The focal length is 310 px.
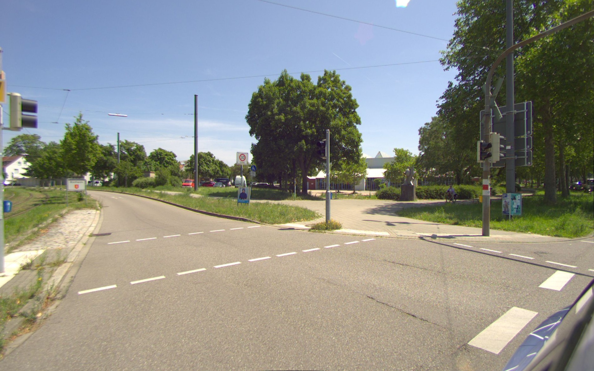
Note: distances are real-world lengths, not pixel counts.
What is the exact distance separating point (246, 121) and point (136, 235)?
24851 millimetres

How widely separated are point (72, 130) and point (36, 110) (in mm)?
21333

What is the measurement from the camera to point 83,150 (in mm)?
23062

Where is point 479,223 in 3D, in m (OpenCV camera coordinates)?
(7.28, 1.56, 12.02)

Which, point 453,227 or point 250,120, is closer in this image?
point 453,227

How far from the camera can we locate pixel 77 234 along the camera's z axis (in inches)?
368

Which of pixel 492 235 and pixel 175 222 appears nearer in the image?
pixel 492 235

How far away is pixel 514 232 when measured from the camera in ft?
32.6

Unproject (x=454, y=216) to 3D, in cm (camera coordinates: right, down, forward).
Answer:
(730, 149, 1392)

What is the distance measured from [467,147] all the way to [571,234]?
15.1 m

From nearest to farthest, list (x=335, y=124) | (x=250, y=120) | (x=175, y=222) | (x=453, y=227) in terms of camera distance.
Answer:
(x=453, y=227) → (x=175, y=222) → (x=335, y=124) → (x=250, y=120)

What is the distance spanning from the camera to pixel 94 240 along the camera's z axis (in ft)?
27.5

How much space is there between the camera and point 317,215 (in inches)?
550

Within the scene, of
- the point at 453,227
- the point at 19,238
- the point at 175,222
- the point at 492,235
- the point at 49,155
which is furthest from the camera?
the point at 49,155

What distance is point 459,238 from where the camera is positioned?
8702 millimetres

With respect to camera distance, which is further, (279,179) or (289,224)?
(279,179)

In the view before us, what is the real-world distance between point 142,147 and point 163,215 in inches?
2612

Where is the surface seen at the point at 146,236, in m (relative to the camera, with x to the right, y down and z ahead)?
(-4.26, 1.52, 8.93)

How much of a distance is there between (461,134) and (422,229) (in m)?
15.8

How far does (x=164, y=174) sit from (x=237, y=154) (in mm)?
41035

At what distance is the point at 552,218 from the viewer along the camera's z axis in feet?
40.0

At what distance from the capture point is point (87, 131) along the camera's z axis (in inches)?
907

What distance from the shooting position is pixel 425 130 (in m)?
45.1
